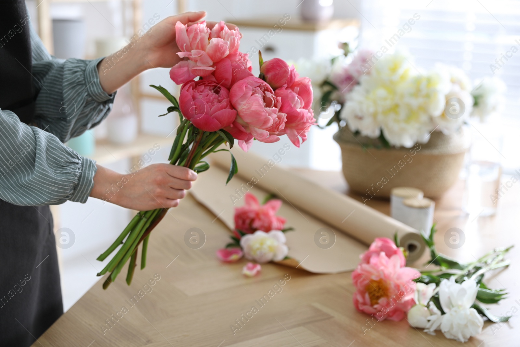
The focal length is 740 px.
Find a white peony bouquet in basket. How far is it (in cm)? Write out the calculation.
Location: (399, 96)
Endpoints: (314, 88), (500, 105)
Size in pixels = sqrt((500 - 314)^2 + (105 - 88)^2) = 187 px
Physical size ≈ 43.2 cm
Depth = focal length * physical size / size in pixels = 740 * 43.2 / 187 = 171.0 cm
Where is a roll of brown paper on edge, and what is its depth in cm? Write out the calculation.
Location: (323, 202)
Endpoints: (213, 153), (425, 248)
Size in pixels = sqrt((425 - 213)^2 + (248 - 153)^2) = 232 px
Physical size ≈ 52.9 cm
Depth = focal length * physical size / size in pixels = 740 * 52.9 / 232 = 168.7 cm
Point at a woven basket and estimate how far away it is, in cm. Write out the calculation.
Location: (401, 164)
Endpoints: (343, 165), (462, 162)
Size in pixels = sqrt((462 - 343)^2 + (165 - 162)^2) = 119 px
Physical size ≈ 29.0 cm
Depth = focal length * physical size / size in pixels = 740 * 29.0 / 119 = 180.3 cm
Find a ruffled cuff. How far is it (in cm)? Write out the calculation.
Location: (84, 181)
Endpoints: (79, 202), (90, 159)
Size in pixels = sqrt((90 - 79)^2 + (202 - 159)^2) = 44 px
Physical size ≈ 7.2 cm
Depth = focal length * physical size / size in pixels = 740 * 7.2 / 44 = 121.1 cm
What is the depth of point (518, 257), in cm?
155.1
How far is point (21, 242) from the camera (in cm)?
134.7
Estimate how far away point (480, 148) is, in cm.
167.9
